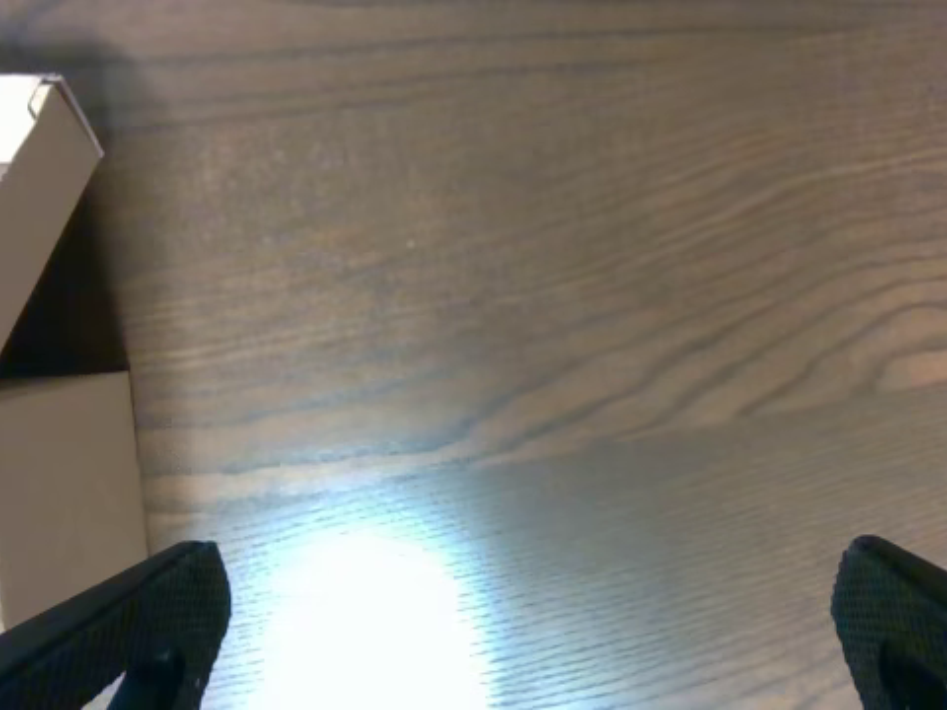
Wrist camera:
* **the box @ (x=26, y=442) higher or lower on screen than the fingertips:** higher
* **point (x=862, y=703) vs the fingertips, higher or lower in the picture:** lower
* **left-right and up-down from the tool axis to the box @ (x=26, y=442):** left 0.197 metres; down 0.065 metres
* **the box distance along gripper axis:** 0.138 metres
